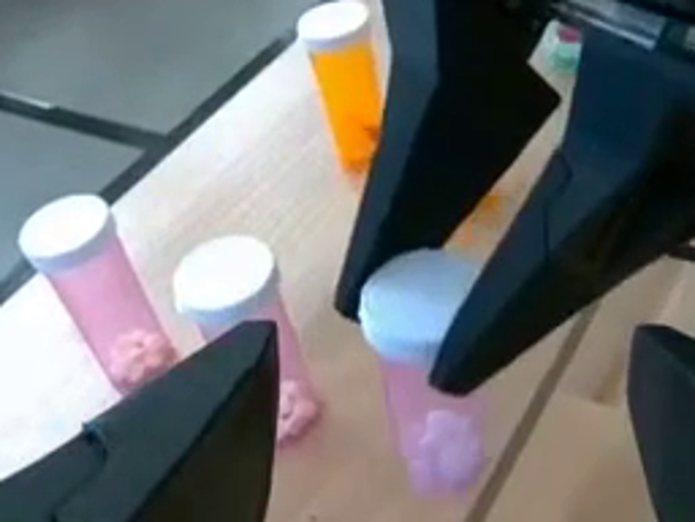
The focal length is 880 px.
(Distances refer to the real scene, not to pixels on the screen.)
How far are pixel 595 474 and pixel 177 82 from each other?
224.0 centimetres

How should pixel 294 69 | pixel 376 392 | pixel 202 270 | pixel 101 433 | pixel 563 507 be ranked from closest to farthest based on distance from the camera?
1. pixel 101 433
2. pixel 202 270
3. pixel 376 392
4. pixel 563 507
5. pixel 294 69

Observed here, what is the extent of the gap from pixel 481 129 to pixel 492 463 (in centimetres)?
9.6

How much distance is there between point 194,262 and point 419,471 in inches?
3.11

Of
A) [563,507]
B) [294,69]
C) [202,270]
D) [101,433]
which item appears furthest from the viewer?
[294,69]

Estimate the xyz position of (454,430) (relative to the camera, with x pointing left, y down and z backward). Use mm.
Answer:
(-27, 42, -221)

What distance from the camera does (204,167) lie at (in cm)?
36.8

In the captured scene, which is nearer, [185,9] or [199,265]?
[199,265]

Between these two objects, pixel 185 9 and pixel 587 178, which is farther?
pixel 185 9

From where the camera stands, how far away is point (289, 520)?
239 millimetres

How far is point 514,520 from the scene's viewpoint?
384mm

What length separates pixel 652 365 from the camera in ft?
0.326

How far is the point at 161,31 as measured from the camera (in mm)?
2729

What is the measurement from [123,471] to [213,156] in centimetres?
31.3

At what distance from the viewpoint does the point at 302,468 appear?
0.821 ft

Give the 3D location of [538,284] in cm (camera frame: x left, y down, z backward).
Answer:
(-3.6, 0.4, -16.2)

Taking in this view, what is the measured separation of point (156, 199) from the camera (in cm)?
35.9

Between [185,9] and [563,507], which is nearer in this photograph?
[563,507]

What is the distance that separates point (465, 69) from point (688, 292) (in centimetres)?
32.1

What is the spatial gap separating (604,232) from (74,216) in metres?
0.157

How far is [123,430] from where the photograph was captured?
0.244 ft

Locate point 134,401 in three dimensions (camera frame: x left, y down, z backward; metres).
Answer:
(0.019, 0.012, -0.081)

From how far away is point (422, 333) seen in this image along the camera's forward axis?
6.91 inches
